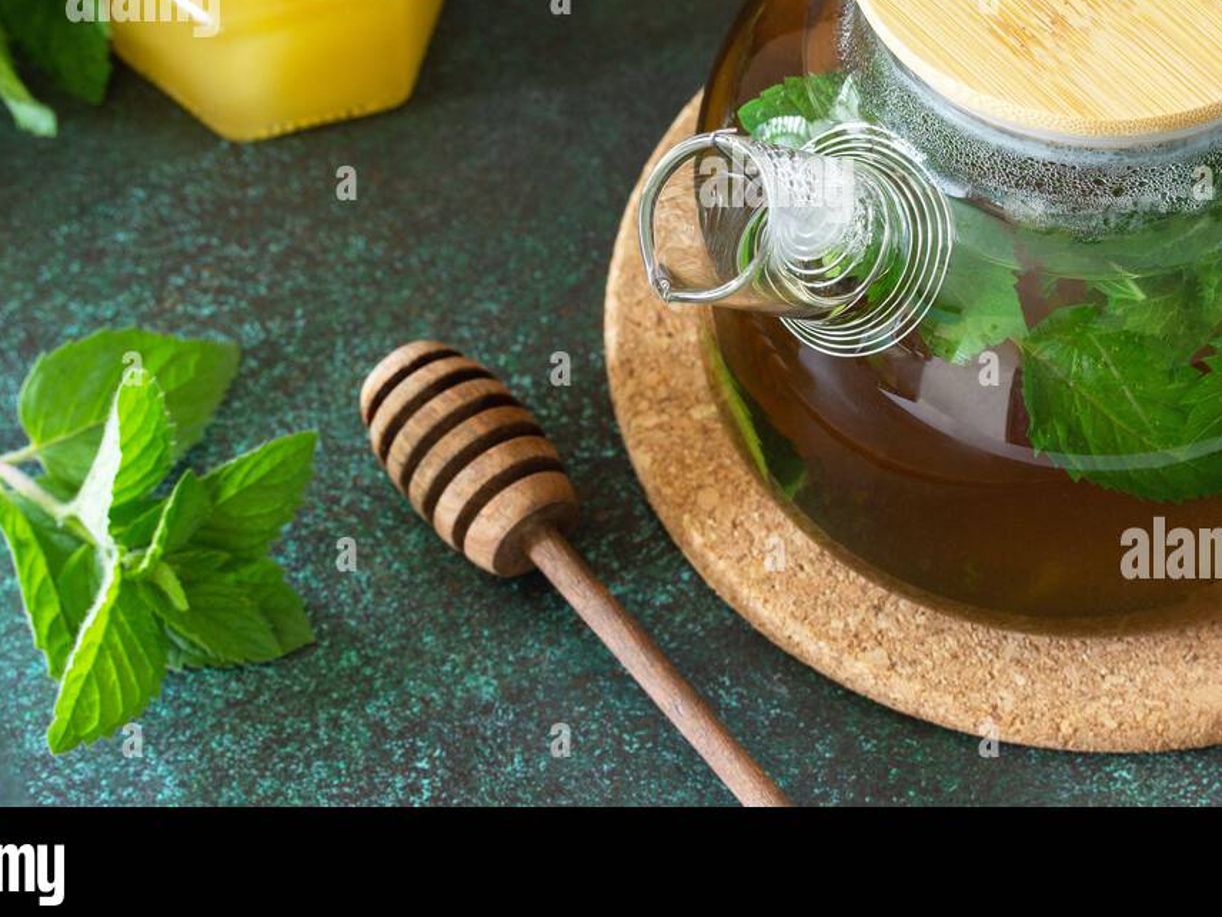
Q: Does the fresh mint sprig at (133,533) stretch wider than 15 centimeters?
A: No.
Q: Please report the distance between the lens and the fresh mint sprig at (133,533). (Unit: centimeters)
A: Depth: 60.7 centimeters.
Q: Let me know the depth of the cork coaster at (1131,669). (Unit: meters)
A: Close to 0.608 meters.
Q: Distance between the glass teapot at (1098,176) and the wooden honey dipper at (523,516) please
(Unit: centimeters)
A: About 13.3 centimeters apart.
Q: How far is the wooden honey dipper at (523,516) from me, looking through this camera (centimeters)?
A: The depth is 60.9 centimeters.
